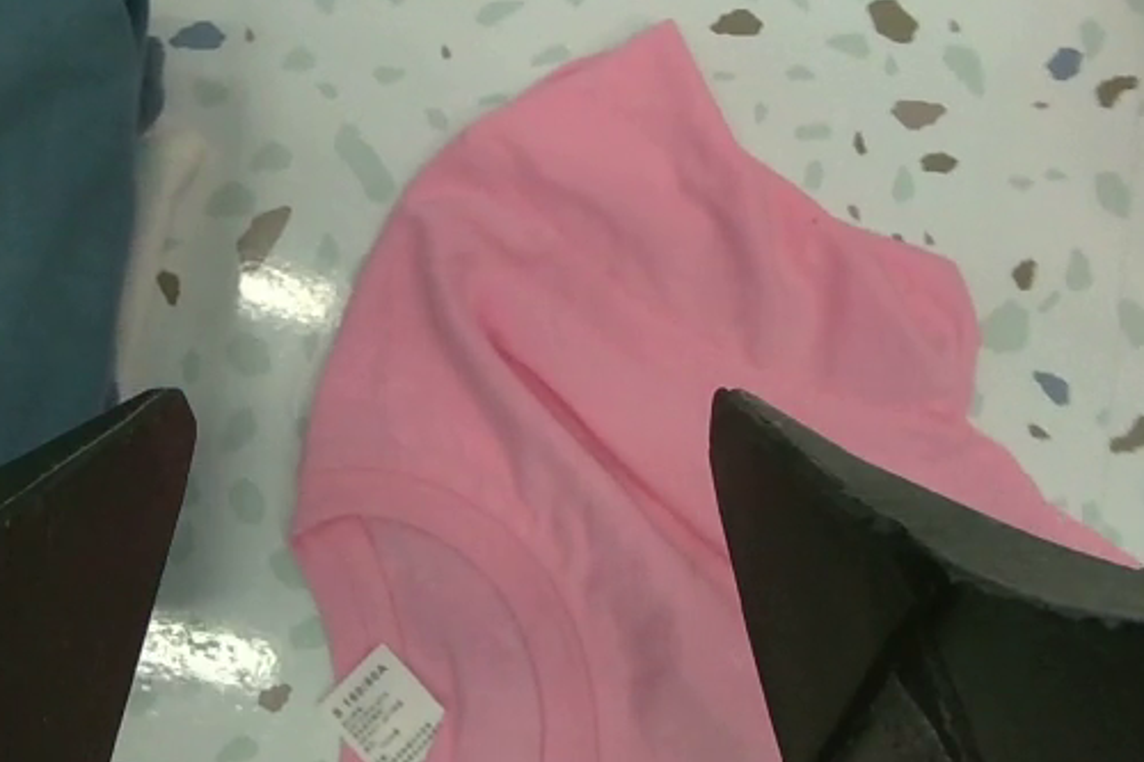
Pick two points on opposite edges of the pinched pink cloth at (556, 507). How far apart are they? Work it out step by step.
Actual span ~ 25.9 cm
Opposite edges: (333, 648), (947, 262)
Apparent span = sqrt((947 - 333)**2 + (648 - 262)**2) = 725 px
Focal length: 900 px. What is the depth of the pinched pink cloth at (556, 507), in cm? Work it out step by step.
Distance = focal length * actual span / apparent span = 900 * 25.9 / 725 = 32.2 cm
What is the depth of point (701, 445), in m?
0.314
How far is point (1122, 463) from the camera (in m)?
0.322
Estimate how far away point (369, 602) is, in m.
0.300
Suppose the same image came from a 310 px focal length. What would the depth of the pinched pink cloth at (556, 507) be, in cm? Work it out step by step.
Distance = focal length * actual span / apparent span = 310 * 25.9 / 725 = 11.1 cm
